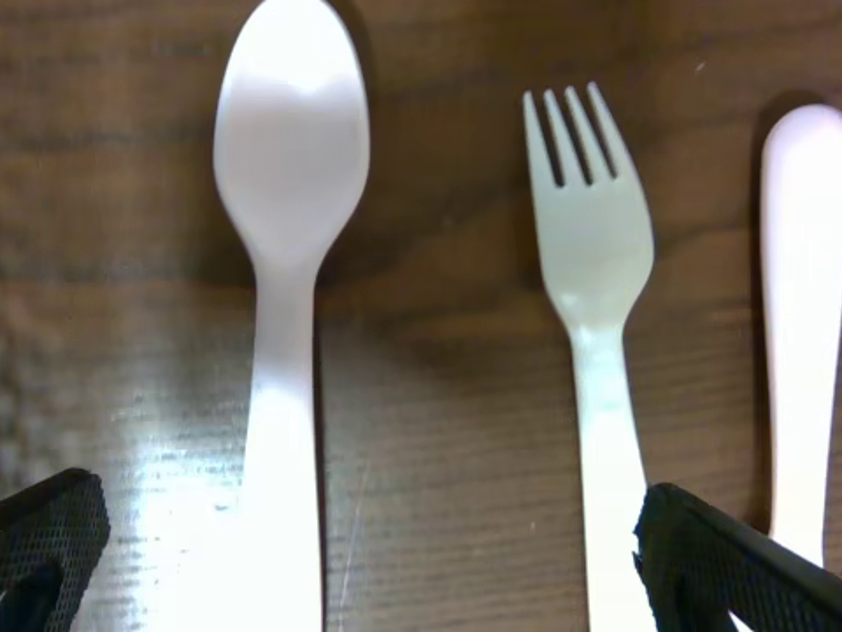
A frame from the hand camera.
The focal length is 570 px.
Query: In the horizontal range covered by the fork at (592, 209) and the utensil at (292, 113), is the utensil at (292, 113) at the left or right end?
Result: left
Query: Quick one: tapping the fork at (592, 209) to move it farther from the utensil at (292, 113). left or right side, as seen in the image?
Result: left
